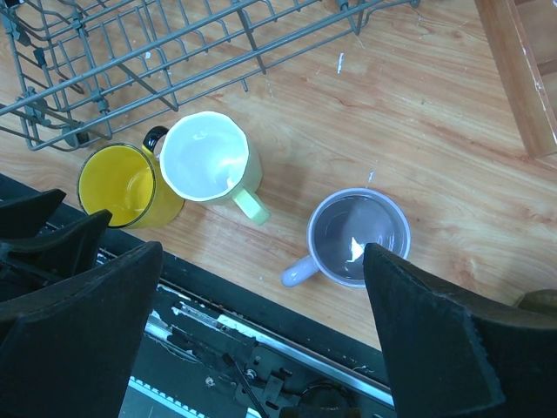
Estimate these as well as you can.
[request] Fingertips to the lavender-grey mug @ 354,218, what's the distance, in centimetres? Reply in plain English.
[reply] The gap from the gripper tips to the lavender-grey mug @ 354,218 is around 25.1 centimetres.
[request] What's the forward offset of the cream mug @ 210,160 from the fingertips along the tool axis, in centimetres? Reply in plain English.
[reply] The along-axis distance from the fingertips to the cream mug @ 210,160 works out to 17.7 centimetres.
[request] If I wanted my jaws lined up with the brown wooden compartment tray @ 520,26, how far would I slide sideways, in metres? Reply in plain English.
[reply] Measured left/right from the fingertips, the brown wooden compartment tray @ 520,26 sits 0.249 metres to the right.
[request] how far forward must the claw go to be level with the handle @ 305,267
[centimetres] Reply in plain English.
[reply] The remaining forward travel before the fingers are even with the handle @ 305,267 is 8.0 centimetres.
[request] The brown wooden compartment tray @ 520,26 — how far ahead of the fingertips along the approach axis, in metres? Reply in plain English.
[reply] The approach depth from the fingertips to the brown wooden compartment tray @ 520,26 is about 0.270 metres.
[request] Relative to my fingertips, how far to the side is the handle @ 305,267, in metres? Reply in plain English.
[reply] The arm's lateral step to align the jaws with the handle @ 305,267 is 0.034 metres to the right.
